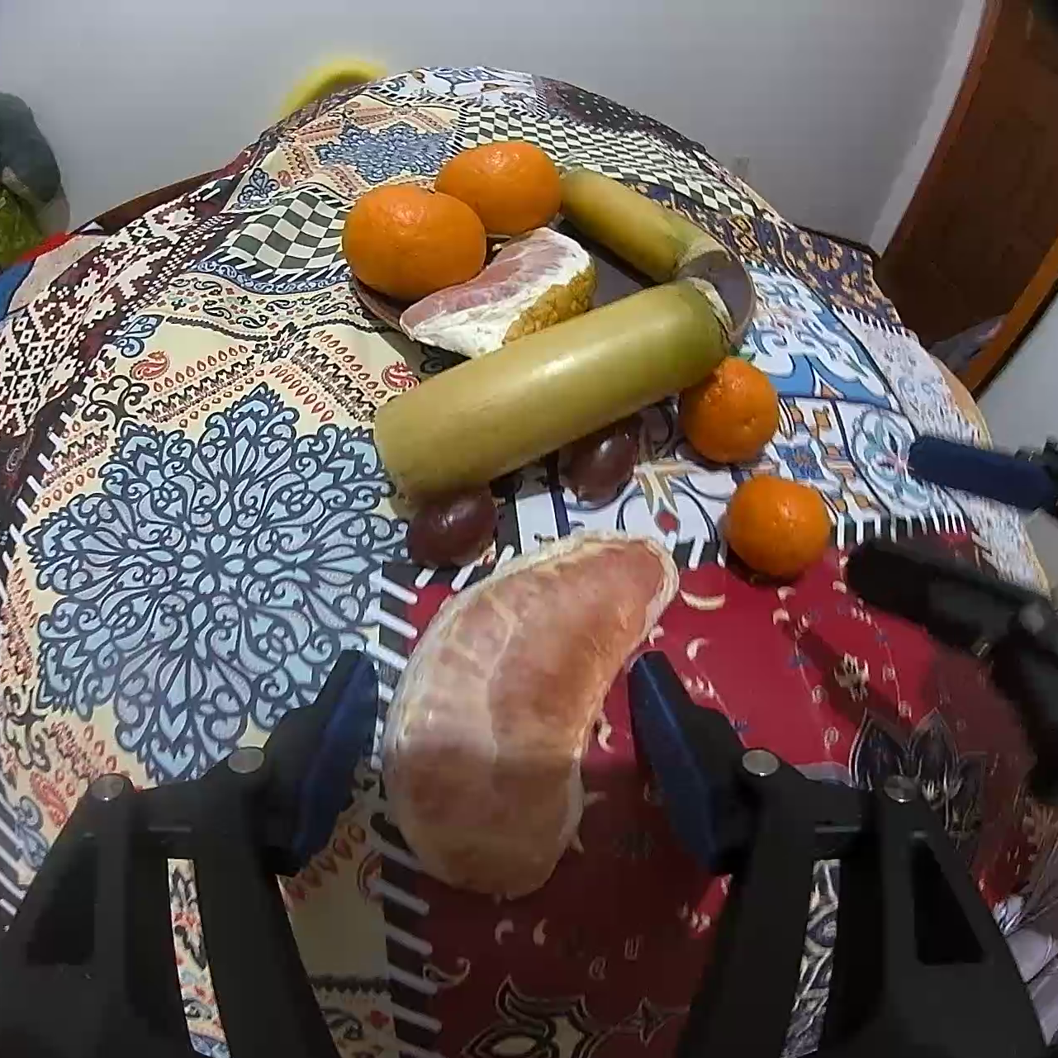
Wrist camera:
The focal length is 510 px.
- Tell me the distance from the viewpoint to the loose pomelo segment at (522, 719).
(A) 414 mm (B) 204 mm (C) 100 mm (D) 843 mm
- (C) 100 mm
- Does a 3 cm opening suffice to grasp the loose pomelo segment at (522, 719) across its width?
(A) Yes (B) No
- (B) No
